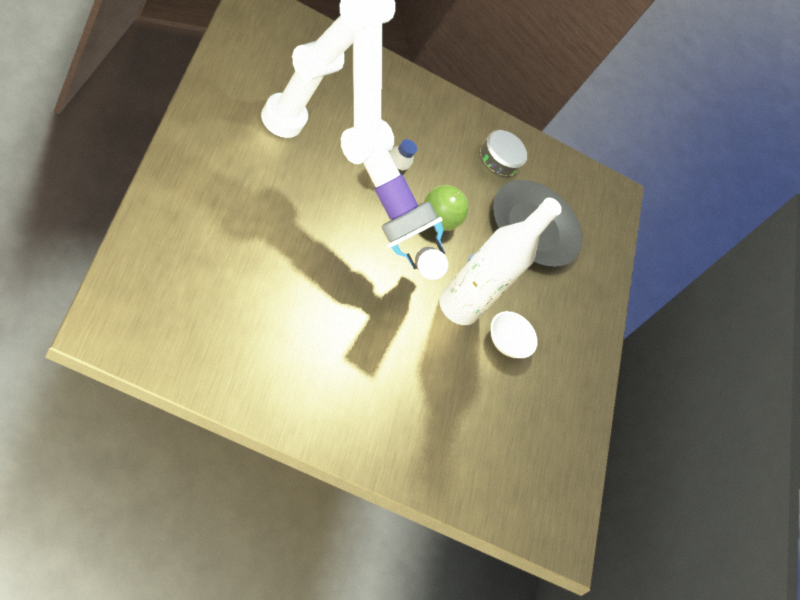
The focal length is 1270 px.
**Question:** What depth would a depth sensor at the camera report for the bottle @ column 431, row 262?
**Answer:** 196 centimetres.

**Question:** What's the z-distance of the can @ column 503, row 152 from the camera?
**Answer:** 233 centimetres.

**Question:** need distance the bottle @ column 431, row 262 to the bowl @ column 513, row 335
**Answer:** 27 centimetres.

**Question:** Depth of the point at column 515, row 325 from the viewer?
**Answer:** 216 centimetres.

